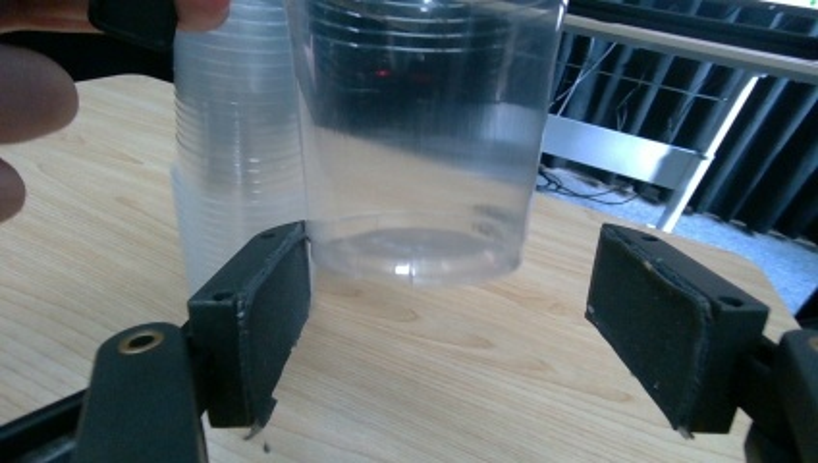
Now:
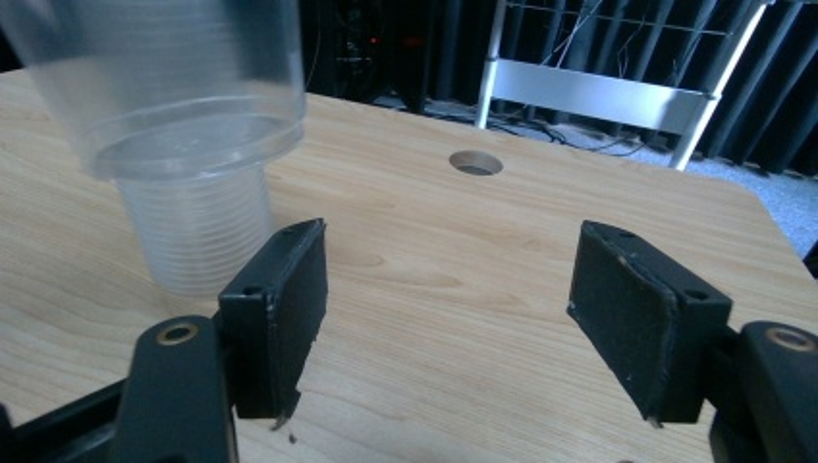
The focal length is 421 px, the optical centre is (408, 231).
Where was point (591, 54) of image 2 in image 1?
[590, 105]
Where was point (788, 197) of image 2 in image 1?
[772, 257]
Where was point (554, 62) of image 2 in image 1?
[556, 110]
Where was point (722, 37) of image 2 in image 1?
[715, 102]
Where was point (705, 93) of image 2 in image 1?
[698, 152]
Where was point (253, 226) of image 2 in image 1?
hidden
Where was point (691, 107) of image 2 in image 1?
[685, 164]
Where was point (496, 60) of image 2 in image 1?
[502, 104]
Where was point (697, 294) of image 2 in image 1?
on the gripper
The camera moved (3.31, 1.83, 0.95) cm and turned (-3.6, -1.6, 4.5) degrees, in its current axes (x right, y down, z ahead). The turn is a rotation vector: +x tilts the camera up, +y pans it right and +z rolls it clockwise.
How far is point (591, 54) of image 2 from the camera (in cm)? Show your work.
Match in image 1: (590, 105)
Lens distortion: small
Corrected for the turn = (590, 105) rotated by (3.6, 1.6, -4.5) degrees = (596, 59)
Parallax in x = 596 - 591 = 5 px, too small to triangulate
Depth by eye ~ 180.0 cm
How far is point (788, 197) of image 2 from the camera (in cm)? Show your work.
Match in image 1: (772, 257)
Lens distortion: small
Corrected for the turn = (772, 257) rotated by (3.6, 1.6, -4.5) degrees = (793, 201)
Parallax in x = 793 - 788 = 5 px, too small to triangulate
Depth by eye ~ 166.1 cm
